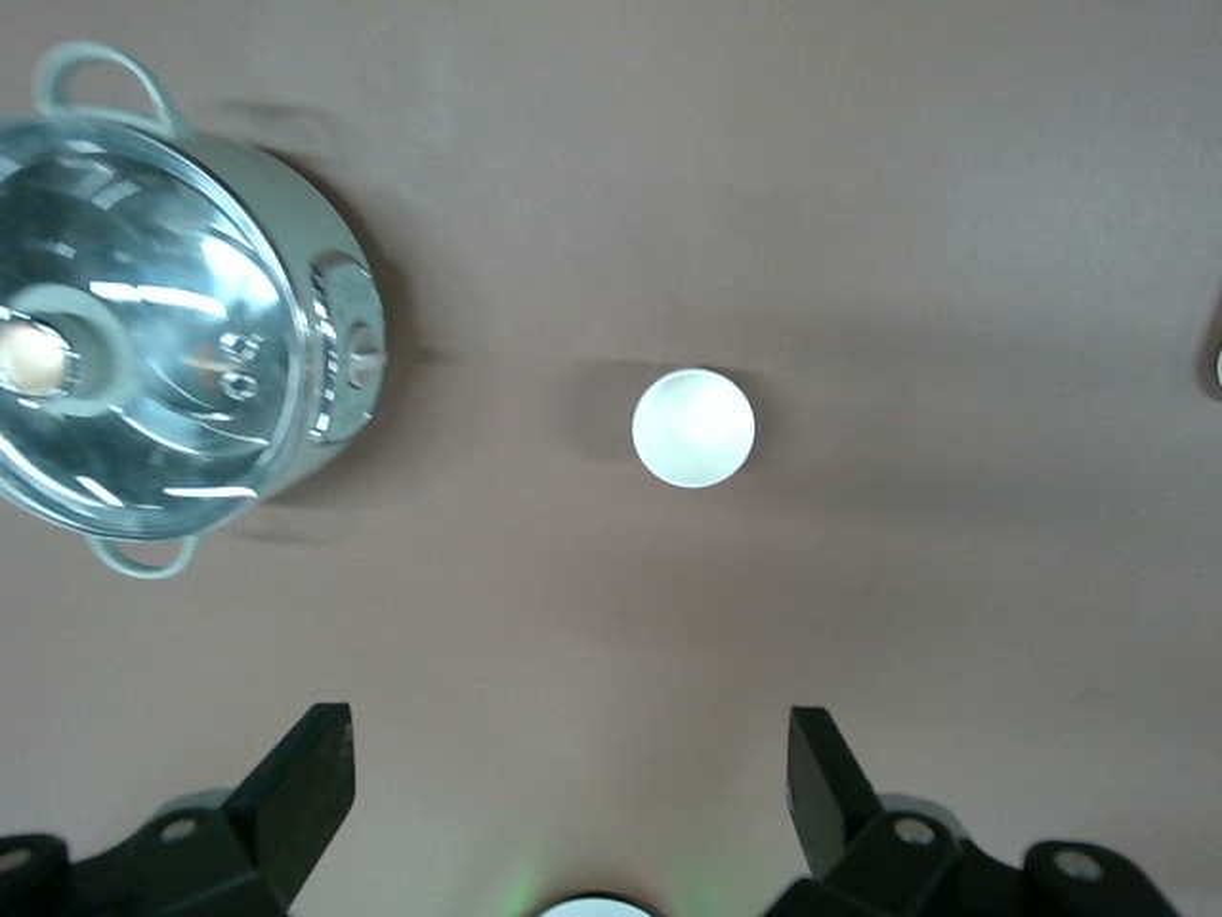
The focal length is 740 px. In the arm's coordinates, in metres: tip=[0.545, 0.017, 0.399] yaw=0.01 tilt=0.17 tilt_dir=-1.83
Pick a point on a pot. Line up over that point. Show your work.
Pot: pixel (193, 329)
Where the gripper would land: (628, 413)
Offset right in the image ~ -0.285 m
Offset up in the image ~ 0.072 m
Image right, in the arm's axes = (cos(yaw), sin(yaw)) = (cos(0.01), sin(0.01)) = (1.000, 0.010)
Image up, in the arm's axes = (-sin(yaw), cos(yaw)) = (-0.010, 1.000)
Move = offset right * image right + offset up * image up = -0.285 * (1.000, 0.010) + 0.072 * (-0.010, 1.000) = (-0.286, 0.069) m
Target = tip + move = (0.545, 0.017) + (-0.286, 0.069) = (0.259, 0.086) m
Length of the move = sqrt((-0.286)**2 + 0.069**2) = 0.294 m
Lined up already (within 0.02 m)? 0.294 >= 0.02, so no
